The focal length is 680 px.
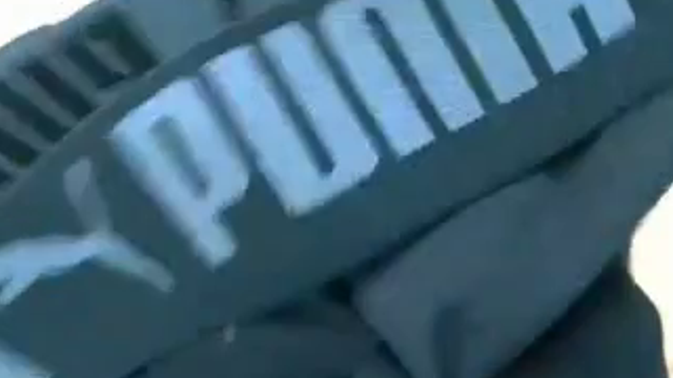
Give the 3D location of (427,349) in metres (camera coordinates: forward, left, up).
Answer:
(0.095, -0.013, -0.023)

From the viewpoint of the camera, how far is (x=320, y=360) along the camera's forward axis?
11.5cm

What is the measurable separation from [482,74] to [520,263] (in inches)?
1.10

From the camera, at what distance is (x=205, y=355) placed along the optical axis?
0.385 feet

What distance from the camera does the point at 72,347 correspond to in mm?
114

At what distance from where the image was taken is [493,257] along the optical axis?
9.9 centimetres

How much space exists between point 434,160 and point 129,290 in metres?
0.053

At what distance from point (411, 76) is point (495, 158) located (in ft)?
0.057

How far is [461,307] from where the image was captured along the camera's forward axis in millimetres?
97

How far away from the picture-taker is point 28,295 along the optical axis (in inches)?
4.33

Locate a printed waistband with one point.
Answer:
(322, 120)

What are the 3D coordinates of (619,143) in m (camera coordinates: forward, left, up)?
(0.097, -0.041, 0.006)

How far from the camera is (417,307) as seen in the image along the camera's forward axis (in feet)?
0.324

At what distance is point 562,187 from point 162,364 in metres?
0.074

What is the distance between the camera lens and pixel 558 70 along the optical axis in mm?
90
